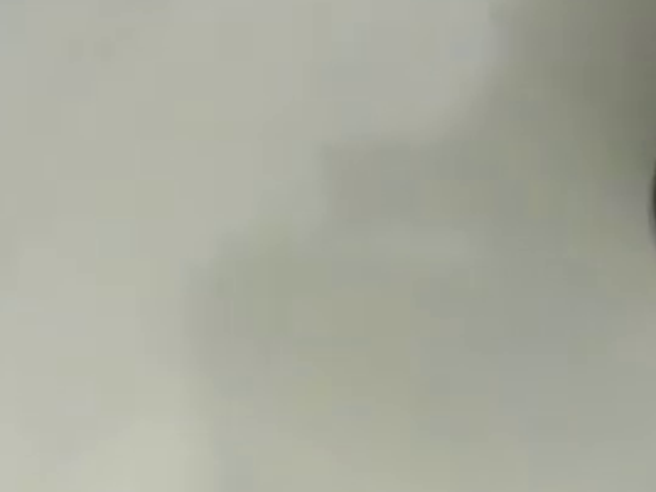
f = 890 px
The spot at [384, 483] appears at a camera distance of 0.344 metres.
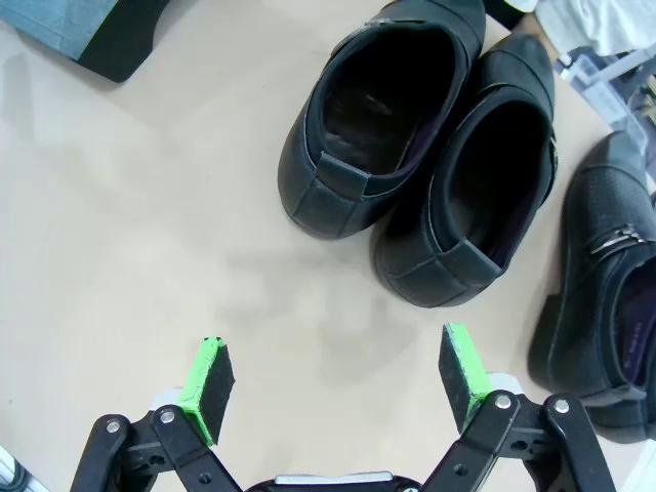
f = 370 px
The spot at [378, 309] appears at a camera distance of 0.251 metres.
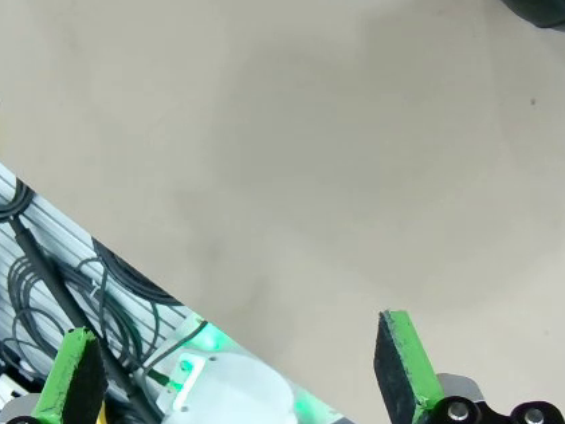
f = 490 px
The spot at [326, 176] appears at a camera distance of 0.283 metres.
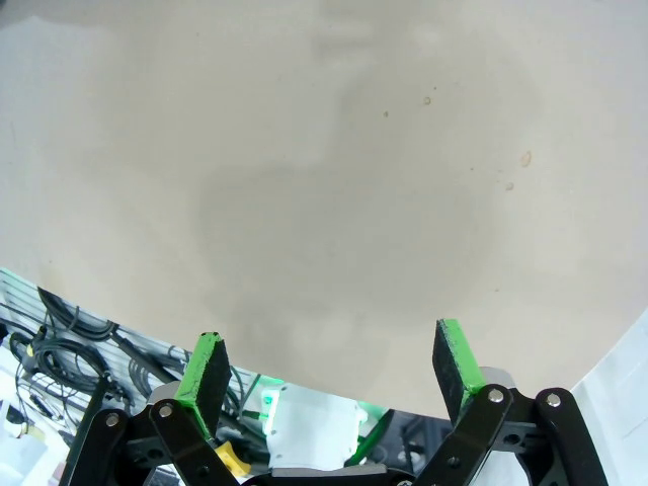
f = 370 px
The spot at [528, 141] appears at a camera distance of 0.203 metres.
